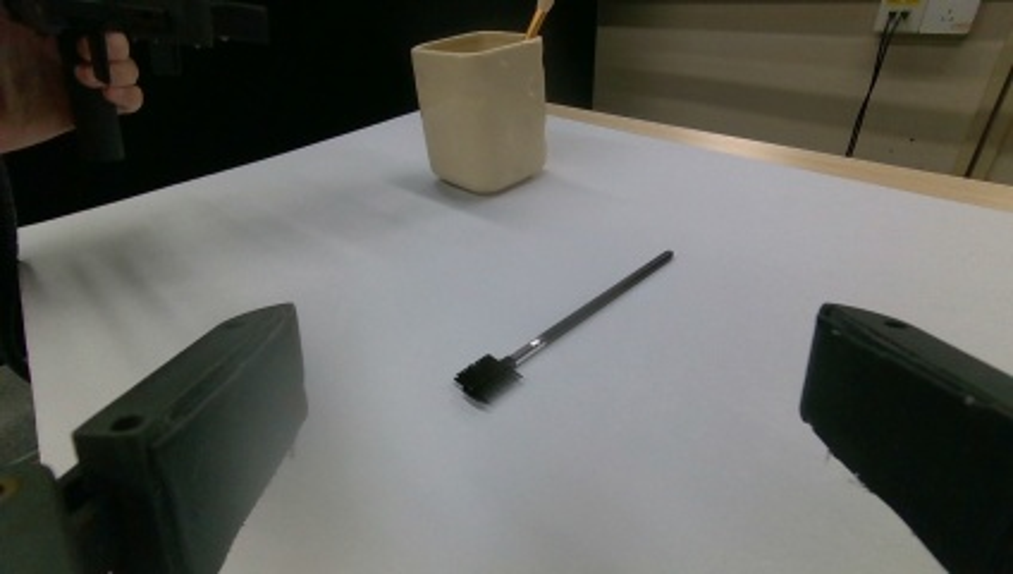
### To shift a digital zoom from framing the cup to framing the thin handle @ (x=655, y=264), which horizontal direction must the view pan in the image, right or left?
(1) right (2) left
(1)

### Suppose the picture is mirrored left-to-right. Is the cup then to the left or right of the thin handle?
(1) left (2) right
(2)

